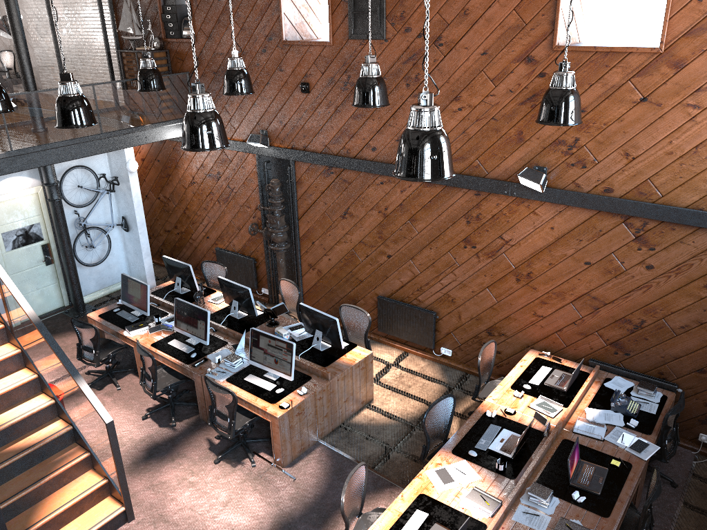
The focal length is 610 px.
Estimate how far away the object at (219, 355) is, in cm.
804.9
